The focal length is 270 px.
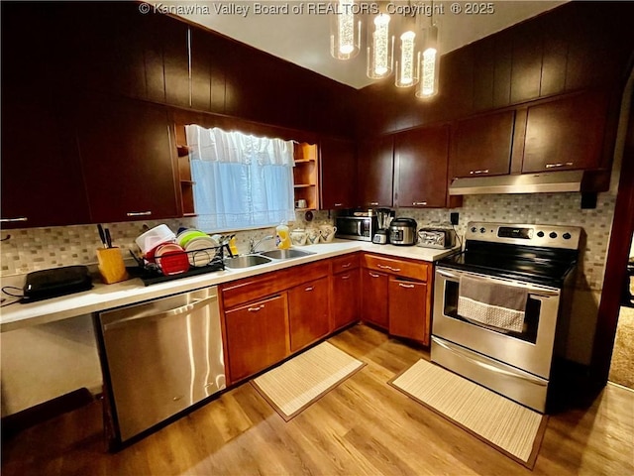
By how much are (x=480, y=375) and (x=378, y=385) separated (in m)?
0.74

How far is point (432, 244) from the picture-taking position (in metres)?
2.55

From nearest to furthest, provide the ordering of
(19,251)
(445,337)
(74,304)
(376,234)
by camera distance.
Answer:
(74,304) → (19,251) → (445,337) → (376,234)

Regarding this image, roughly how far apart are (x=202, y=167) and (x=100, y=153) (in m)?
0.73

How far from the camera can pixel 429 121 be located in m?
2.42

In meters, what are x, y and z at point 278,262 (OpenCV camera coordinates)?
(-0.30, 0.19, 2.10)

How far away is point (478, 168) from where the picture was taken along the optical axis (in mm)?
2184

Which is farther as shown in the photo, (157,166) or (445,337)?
(445,337)

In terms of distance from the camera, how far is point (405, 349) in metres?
2.45

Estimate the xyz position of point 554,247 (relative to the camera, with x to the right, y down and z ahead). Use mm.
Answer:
(1849, 73, 2078)

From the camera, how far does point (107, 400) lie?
146cm

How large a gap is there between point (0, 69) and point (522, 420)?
346cm

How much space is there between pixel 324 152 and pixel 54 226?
2184 mm

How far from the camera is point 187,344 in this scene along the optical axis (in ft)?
5.53

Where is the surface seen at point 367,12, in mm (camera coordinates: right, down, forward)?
(323, -1456, 1724)

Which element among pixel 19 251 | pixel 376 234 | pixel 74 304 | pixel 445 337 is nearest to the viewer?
pixel 74 304

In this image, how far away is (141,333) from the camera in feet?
4.95

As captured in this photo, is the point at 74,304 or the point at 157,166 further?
the point at 157,166

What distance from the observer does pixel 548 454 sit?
144 cm

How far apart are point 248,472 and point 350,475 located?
0.53 metres

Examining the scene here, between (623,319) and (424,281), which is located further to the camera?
(623,319)

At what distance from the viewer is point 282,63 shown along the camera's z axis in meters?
2.26

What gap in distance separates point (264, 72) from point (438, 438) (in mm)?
2828
